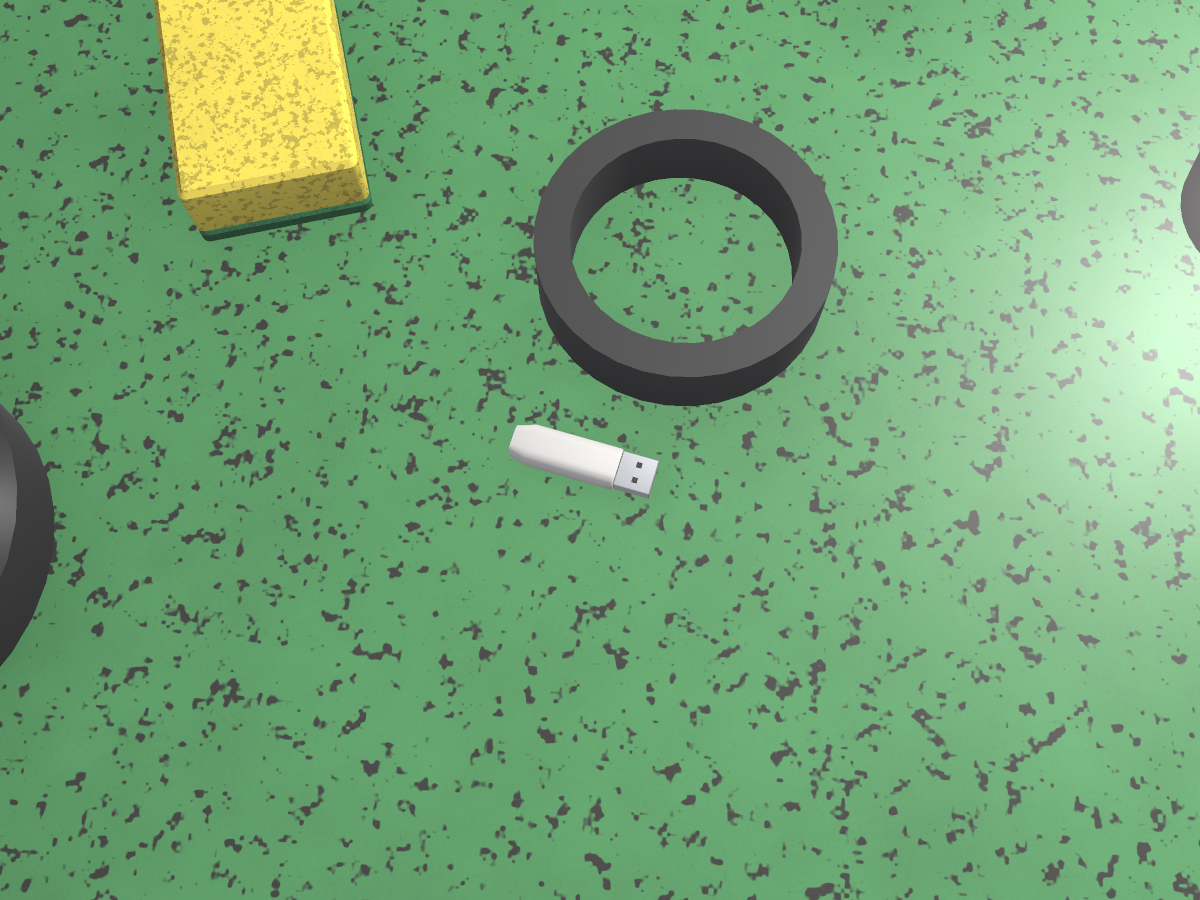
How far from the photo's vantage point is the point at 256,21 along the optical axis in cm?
43.7

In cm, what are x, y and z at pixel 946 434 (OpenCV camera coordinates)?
(11.4, -0.5, 41.4)

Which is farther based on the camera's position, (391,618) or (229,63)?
(229,63)

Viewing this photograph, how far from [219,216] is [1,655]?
157 millimetres

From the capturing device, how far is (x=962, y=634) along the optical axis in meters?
0.391

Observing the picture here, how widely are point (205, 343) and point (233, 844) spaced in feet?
0.539

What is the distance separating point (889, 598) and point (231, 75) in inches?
10.99

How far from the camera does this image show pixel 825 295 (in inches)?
15.95

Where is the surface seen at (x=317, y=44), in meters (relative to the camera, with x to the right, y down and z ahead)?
(-0.097, -0.139, 0.433)

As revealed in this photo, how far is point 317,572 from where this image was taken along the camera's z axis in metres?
0.400

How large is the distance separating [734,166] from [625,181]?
38 millimetres

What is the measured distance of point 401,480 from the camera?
0.410 metres

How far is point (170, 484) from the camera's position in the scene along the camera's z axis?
410 millimetres

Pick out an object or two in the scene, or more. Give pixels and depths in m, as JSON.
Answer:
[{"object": "sponge", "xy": [260, 114], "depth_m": 0.423}]

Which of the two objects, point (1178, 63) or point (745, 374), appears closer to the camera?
point (745, 374)

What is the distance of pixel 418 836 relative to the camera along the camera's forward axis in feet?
1.218

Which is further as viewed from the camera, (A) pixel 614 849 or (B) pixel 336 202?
(B) pixel 336 202

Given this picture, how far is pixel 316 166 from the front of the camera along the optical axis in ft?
1.366
